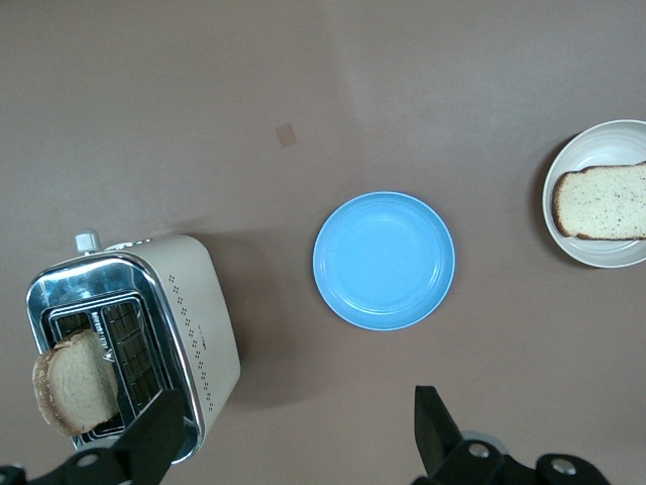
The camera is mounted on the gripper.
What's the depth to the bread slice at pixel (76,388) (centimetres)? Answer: 39.5
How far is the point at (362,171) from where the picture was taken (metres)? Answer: 0.555
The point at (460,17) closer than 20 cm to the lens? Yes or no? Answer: no
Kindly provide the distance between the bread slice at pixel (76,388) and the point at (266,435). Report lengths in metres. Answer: 0.316
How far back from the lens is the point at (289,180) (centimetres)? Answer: 56.0
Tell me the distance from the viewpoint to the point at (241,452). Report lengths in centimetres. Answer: 62.4
